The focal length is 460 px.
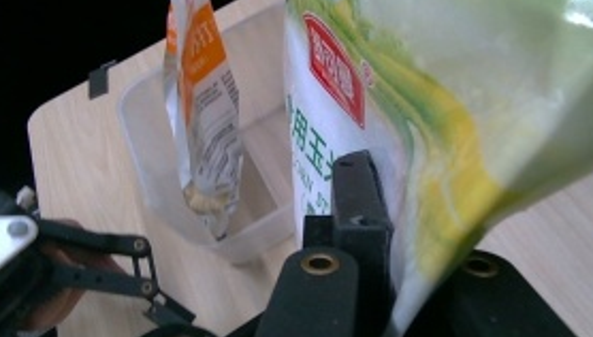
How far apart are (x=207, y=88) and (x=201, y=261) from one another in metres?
0.139

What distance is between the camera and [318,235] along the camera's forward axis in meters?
0.090

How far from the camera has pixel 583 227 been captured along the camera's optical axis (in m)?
0.296

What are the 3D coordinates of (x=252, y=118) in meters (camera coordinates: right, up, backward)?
(-0.040, 0.046, -0.429)

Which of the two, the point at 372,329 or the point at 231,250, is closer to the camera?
the point at 372,329

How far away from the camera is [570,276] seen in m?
0.283

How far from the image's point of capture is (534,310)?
0.197ft

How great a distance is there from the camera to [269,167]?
39.8cm

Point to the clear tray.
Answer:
[167, 186]

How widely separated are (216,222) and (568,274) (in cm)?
22.7

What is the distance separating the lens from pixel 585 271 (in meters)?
0.281

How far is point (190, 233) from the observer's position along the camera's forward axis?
12.43 inches

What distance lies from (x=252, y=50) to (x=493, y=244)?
23.8cm

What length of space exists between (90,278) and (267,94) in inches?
9.02

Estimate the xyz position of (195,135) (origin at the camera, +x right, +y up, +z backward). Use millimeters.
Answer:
(-62, 21, -289)

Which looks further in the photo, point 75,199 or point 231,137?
point 75,199

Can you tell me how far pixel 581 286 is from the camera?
27.8 centimetres

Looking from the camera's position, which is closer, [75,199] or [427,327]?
[427,327]
